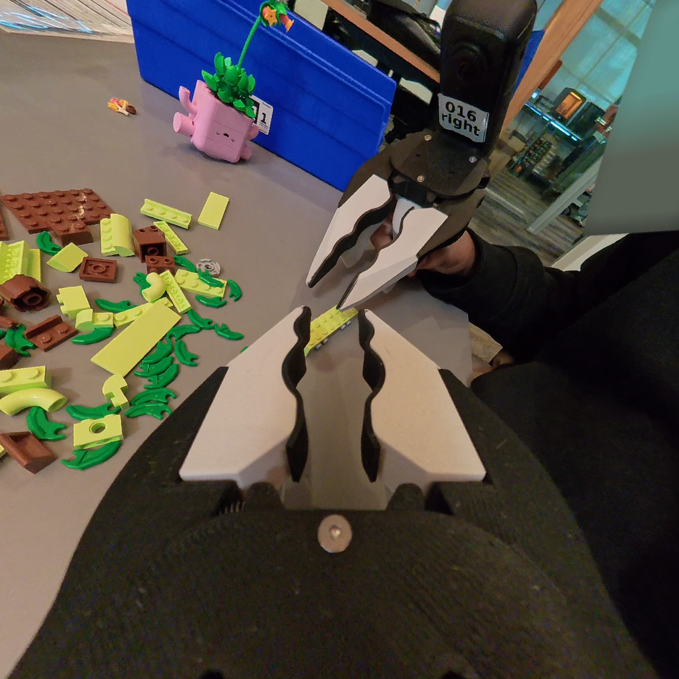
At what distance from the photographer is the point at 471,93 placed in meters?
0.178

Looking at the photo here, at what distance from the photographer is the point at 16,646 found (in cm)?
9.1

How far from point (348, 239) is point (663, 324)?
21.4 cm

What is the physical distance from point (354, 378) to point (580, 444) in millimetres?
155

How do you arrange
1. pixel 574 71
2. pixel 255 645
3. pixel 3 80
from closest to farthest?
pixel 255 645, pixel 3 80, pixel 574 71

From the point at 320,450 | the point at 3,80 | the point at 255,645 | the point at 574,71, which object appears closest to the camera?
the point at 255,645

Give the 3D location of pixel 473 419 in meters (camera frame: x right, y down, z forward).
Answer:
(0.036, 0.021, 0.077)

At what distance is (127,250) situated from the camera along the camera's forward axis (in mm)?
185

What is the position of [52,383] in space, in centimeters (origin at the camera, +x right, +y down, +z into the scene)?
(-13.4, 2.0, 13.3)

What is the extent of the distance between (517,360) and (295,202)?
338mm

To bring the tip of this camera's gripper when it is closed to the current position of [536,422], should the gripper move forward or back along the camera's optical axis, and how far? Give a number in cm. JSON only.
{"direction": "forward", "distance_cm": 5.9}

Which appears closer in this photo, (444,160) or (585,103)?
(444,160)

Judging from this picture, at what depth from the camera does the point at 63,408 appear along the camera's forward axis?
0.425 ft

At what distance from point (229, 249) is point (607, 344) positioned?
298 millimetres

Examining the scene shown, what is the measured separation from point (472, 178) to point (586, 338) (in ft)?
0.506

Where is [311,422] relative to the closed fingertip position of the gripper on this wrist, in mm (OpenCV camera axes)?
(-17, 66, 23)

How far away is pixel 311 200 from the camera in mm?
333

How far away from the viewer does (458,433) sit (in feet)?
0.239

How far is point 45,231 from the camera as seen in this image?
174 mm

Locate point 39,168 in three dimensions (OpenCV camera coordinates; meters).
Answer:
(-0.211, -0.120, 0.200)

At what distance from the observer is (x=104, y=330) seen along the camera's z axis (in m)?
0.154

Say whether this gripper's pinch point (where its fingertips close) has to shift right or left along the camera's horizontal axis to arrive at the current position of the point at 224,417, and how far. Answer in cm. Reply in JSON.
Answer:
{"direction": "left", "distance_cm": 3.1}

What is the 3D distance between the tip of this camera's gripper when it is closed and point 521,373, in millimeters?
193

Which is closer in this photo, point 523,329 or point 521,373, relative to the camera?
point 521,373

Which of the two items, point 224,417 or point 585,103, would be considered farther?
point 585,103

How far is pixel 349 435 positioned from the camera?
18.1 cm

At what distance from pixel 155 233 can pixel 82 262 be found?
44mm
